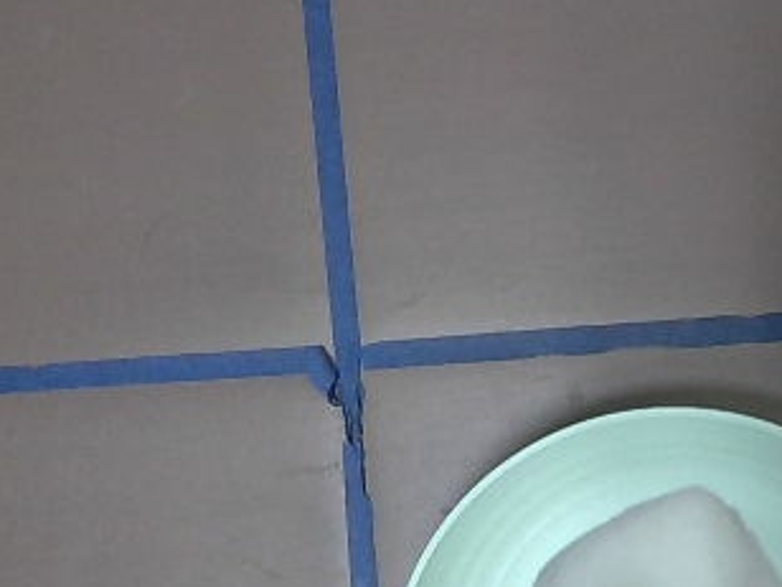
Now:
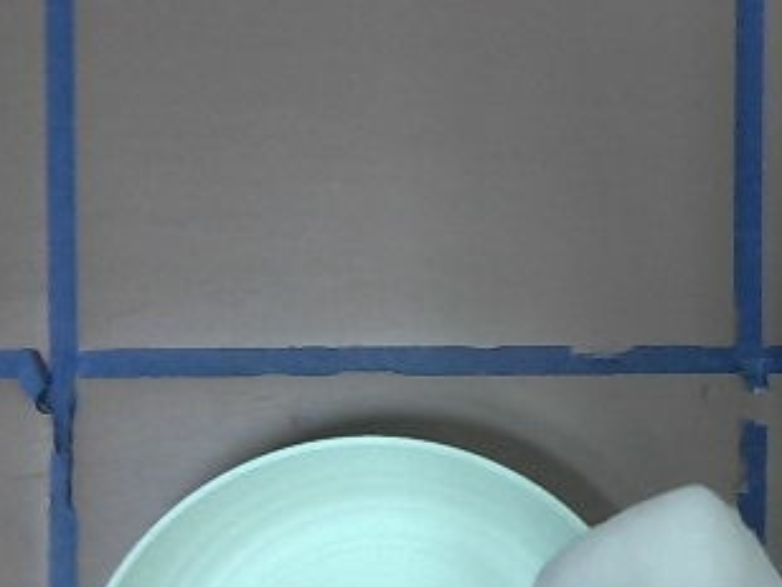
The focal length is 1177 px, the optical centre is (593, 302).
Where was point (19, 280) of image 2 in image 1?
[301, 280]
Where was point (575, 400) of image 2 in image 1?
out of view
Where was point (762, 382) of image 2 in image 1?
out of view
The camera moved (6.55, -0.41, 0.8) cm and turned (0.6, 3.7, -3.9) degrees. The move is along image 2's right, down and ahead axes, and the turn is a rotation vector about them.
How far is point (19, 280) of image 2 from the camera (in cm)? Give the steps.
Match in image 1: (301, 280)
Lens distortion: small
With the camera's turn undone = (301, 280) rotated by (-0.6, -3.7, 3.9) degrees = (221, 269)
Shift in x = 221 - 19 = 202 px
Pixels from centre = 221 - 593 = -372 px
Depth = (focal length * move right - pixels from centre * move ahead) / shift = (1177 * 6.55 - (-372) * 0.8) / 202 = (7709.35 - (-297.6)) / 202 = 8006.95 / 202 = 39.6 cm
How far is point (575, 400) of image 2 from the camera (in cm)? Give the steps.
Match in image 1: out of view, so can't triangulate
Estimated depth ≈ 40.3 cm
